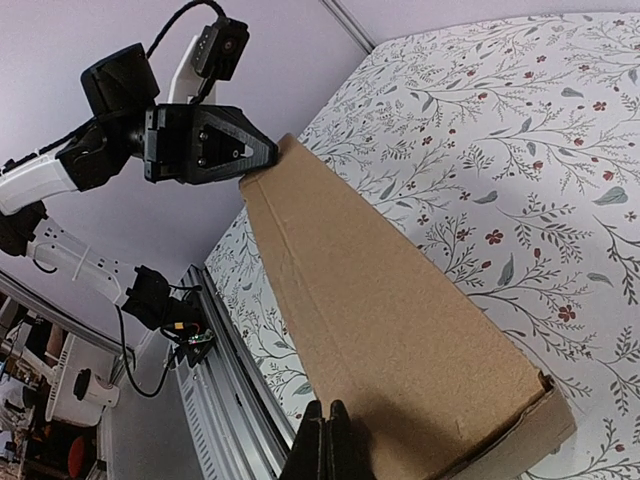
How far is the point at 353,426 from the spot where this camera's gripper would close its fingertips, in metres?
0.011

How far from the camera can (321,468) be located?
6.3cm

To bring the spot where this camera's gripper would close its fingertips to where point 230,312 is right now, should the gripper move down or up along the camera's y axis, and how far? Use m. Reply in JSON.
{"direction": "down", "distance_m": 0.070}

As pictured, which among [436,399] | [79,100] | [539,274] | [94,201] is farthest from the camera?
[94,201]

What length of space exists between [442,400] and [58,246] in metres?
0.566

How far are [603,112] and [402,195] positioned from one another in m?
0.265

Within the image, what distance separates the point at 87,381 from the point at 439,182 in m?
0.877

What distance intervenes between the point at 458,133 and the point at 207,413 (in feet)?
1.711

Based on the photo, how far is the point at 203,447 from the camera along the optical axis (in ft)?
1.311

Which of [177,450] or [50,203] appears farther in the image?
[50,203]

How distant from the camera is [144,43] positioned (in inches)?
22.66

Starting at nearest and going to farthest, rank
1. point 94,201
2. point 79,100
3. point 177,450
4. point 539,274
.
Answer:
point 539,274 → point 177,450 → point 79,100 → point 94,201

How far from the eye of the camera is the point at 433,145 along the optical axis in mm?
424

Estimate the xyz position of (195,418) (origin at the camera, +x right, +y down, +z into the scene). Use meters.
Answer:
(-0.192, 0.275, 0.448)

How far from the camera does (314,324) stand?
13.4cm

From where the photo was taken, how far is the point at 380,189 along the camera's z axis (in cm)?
45.3

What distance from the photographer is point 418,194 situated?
39.7cm

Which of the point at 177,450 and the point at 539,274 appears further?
the point at 177,450

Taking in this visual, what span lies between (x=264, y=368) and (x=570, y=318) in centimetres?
35.0

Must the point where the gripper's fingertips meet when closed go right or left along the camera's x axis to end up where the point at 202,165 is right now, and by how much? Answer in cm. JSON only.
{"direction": "left", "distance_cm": 9.8}

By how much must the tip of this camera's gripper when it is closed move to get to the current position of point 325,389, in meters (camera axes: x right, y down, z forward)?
(0.000, 0.000, 0.017)

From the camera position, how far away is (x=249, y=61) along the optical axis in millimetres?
705

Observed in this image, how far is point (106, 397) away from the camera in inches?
26.96

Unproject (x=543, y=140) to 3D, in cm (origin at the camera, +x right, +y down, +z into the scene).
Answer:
(23.8, -10.5, 30.2)

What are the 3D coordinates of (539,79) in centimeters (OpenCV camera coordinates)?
(28.2, -20.5, 34.6)

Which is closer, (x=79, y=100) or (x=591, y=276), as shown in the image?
(x=591, y=276)

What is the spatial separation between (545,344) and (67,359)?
3.427 feet
